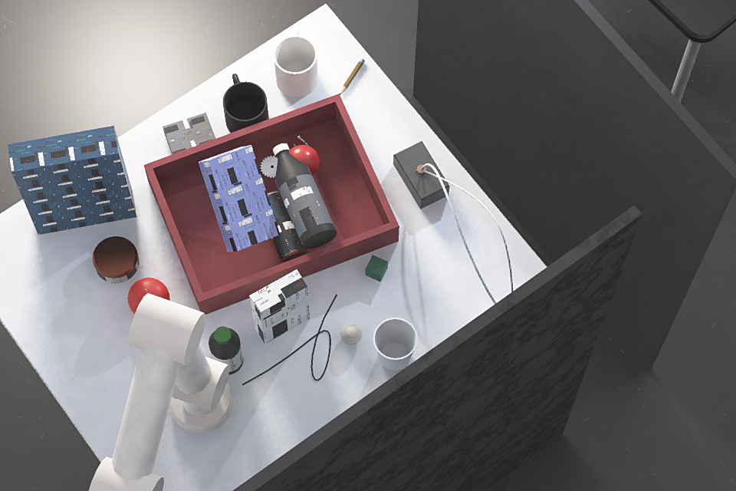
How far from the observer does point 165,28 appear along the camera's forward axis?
4.464 meters

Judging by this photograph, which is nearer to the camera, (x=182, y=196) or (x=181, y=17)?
(x=182, y=196)

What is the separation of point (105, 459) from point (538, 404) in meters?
1.072

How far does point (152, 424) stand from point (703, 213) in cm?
113.0

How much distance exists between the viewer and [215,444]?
332.0 centimetres

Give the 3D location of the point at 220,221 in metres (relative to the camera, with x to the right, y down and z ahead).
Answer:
(-0.275, -0.045, 3.386)

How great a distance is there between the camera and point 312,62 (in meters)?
3.593

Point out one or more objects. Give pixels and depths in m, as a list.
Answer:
- box (280, 306): 3.266 m
- gear (268, 166): 3.522 m

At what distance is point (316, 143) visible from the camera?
354.9 centimetres

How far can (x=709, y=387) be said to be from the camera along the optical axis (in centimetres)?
411.9

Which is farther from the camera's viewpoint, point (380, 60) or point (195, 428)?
point (380, 60)

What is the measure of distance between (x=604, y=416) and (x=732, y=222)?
0.577 metres

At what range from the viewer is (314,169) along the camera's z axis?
11.427 ft

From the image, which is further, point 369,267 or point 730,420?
point 730,420

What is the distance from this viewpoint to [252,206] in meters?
3.392

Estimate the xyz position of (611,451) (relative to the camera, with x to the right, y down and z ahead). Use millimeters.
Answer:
(543, 460, 4062)

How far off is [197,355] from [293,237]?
0.485 m

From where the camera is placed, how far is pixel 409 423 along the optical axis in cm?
305.0
